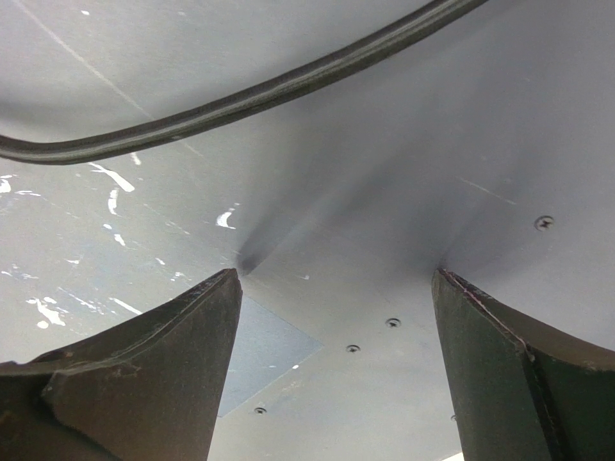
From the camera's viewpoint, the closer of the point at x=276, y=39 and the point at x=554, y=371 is the point at x=554, y=371.
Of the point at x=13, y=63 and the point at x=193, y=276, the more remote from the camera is the point at x=193, y=276.
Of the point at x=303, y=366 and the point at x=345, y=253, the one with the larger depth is the point at x=303, y=366.
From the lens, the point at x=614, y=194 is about 12 centimeters away.
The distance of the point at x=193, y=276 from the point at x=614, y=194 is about 15 centimeters.
